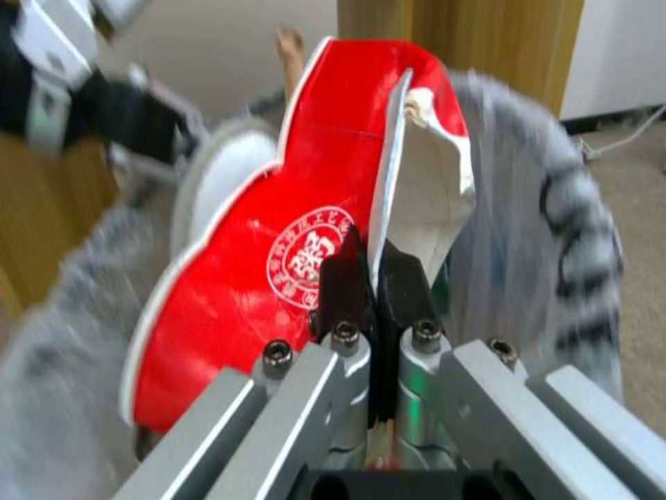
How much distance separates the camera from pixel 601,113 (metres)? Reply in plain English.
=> Pixel 601,113 sits 1.199 m from the camera.
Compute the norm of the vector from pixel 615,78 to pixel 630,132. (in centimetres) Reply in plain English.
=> The distance from pixel 615,78 to pixel 630,132 is 16.7 cm.
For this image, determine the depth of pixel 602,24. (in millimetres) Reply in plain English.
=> In camera coordinates, pixel 602,24 has a depth of 1075 mm.
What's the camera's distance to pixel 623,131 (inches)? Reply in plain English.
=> From the viewpoint of this photo, pixel 623,131 is 47.8 in away.
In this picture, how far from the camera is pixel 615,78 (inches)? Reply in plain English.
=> Along the camera's viewing axis, pixel 615,78 is 45.5 in out.
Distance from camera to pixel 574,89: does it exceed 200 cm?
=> nope
